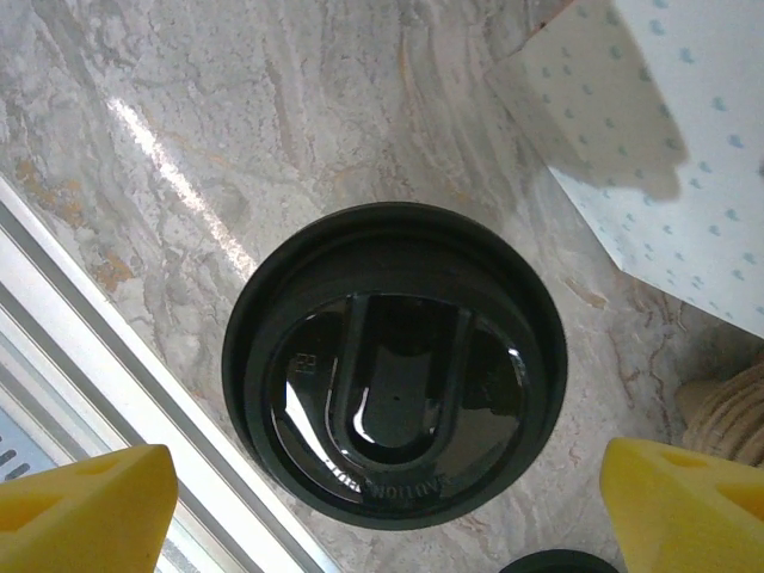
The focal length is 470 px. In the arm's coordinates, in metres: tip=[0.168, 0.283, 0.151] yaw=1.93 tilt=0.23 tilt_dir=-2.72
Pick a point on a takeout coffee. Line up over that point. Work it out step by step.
Takeout coffee: pixel (394, 399)
Spot straight below the gripper: (389, 425)
Error right in the image ≈ 0.001 m
Error up in the image ≈ 0.007 m
Image right, in the arm's axes = (cos(yaw), sin(yaw)) = (cos(1.93), sin(1.93)) = (-0.352, 0.936)
Image up, in the arm's axes = (-sin(yaw), cos(yaw)) = (-0.936, -0.352)
Move = error right × image right + error up × image up = 0.001 × (-0.352, 0.936) + 0.007 × (-0.936, -0.352) = (-0.007, -0.002) m
Goal = tip + move = (0.168, 0.283) + (-0.007, -0.002) = (0.161, 0.281) m
Length of the move = √((-0.007)² + (-0.002)²) = 0.007 m
Lined up to begin with (within 0.02 m)? 0.007 < 0.02, so yes
